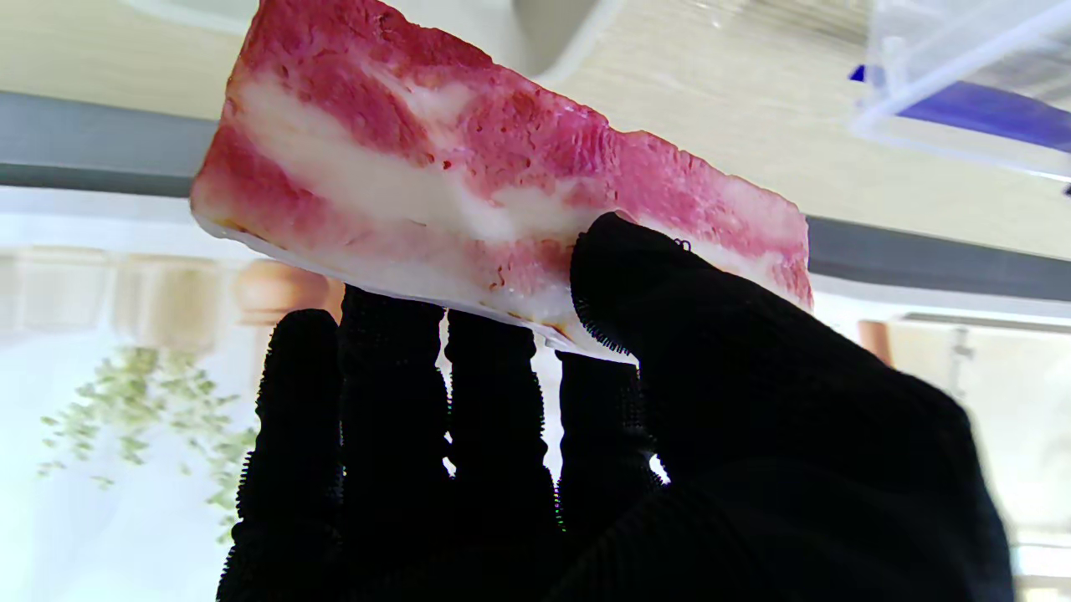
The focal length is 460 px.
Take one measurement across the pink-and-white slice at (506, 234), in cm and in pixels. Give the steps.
Real span ≈ 5.2 cm
Opposite edges: (479, 314), (554, 93)
Apparent span = √((554 − 479)² + (314 − 93)²) = 233 px
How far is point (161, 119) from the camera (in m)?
0.41
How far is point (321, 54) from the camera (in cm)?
8.5
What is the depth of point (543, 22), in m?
0.24
